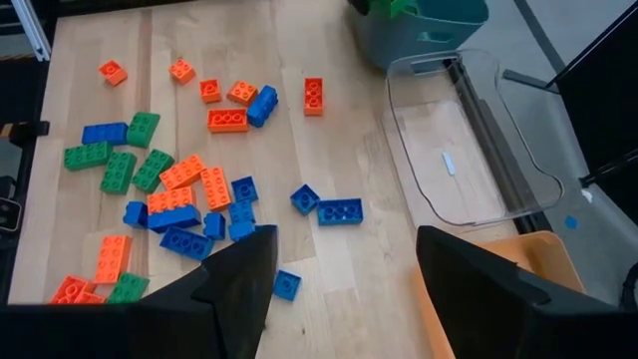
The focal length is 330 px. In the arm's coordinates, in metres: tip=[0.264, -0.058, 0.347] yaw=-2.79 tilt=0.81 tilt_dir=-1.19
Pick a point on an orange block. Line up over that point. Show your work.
Orange block: pixel (116, 243)
Spot straight below the gripper: (335, 312)
Offset right in the picture ≈ -0.301 m
Offset up in the picture ≈ 0.084 m
Picture right, in the arm's axes = (cos(yaw), sin(yaw)) = (cos(-2.79), sin(-2.79)) = (-0.939, -0.344)
Picture up, in the arm's axes = (-sin(yaw), cos(yaw)) = (0.344, -0.939)
Move = offset right · picture right + offset up · picture up = -0.301 · (-0.939, -0.344) + 0.084 · (0.344, -0.939) = (0.312, 0.025) m
Target = tip + move = (0.264, -0.058) + (0.312, 0.025) = (0.576, -0.033) m
Length of the move = √(0.312² + 0.025²) = 0.313 m
Lined up before the move (within 0.02 m)? 0.313 ≥ 0.02, so no
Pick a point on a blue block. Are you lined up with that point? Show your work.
Blue block: pixel (337, 210)
Spot straight below the gripper: (335, 312)
Offset right in the picture ≈ 0.005 m
Offset up in the picture ≈ 0.138 m
Picture right, in the arm's axes = (cos(yaw), sin(yaw)) = (cos(-2.79), sin(-2.79)) = (-0.939, -0.344)
Picture up, in the arm's axes = (-sin(yaw), cos(yaw)) = (0.344, -0.939)
Move = offset right · picture right + offset up · picture up = 0.005 · (-0.939, -0.344) + 0.138 · (0.344, -0.939) = (0.043, -0.131) m
Target = tip + move = (0.264, -0.058) + (0.043, -0.131) = (0.307, -0.189) m
Length of the move = √(0.043² + (-0.131)²) = 0.138 m
Lined up (within 0.02 m)? 0.138 ≥ 0.02, so no
